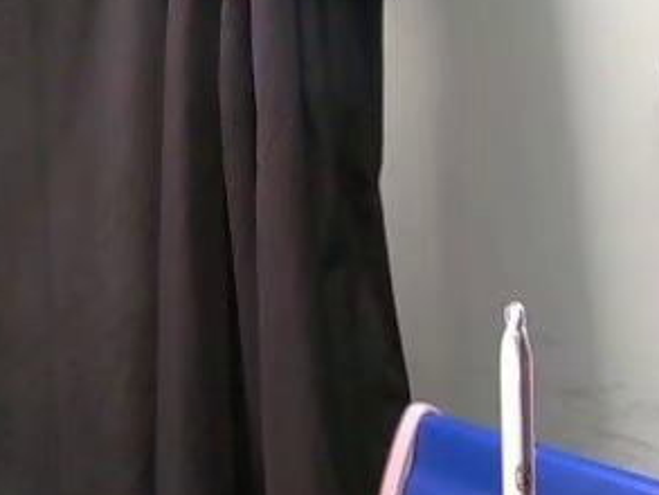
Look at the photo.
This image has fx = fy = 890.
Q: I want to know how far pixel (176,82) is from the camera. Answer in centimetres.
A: about 118.5 cm
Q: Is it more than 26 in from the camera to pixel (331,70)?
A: yes
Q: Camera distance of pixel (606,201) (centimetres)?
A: about 99.9 cm
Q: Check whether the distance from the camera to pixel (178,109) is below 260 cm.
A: yes
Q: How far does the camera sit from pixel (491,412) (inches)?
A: about 49.4 in
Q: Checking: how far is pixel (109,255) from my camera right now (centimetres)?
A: about 124.5 cm
